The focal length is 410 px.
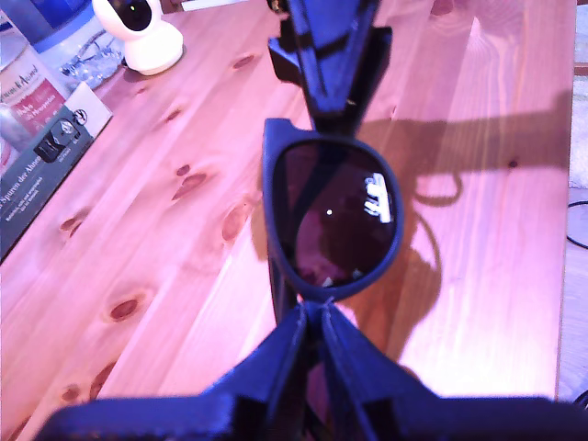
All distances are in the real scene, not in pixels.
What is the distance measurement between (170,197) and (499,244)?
28.7cm

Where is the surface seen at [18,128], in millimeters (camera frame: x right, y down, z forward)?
(-296, -102, 439)

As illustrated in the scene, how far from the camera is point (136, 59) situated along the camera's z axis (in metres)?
0.553

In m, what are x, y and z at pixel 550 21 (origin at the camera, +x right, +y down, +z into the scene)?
(0.226, -0.184, 0.376)

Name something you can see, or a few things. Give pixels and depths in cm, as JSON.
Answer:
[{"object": "dark lens", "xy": [331, 211], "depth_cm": 13.8}, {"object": "white sticker", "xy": [378, 197], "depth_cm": 14.2}]

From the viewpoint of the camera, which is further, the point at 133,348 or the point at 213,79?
the point at 213,79

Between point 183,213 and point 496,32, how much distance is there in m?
0.336

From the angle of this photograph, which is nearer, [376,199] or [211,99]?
[376,199]

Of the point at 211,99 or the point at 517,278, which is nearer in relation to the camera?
the point at 517,278

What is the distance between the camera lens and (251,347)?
0.901 feet

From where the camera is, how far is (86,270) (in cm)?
37.3

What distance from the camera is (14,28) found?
51.0 centimetres

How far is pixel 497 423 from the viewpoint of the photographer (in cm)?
5.3

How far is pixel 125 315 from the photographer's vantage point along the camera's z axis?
1.074 feet

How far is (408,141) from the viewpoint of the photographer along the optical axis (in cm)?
34.3

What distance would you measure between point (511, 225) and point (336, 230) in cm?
18.0

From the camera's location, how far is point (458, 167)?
1.016ft

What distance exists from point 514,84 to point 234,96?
28.3cm
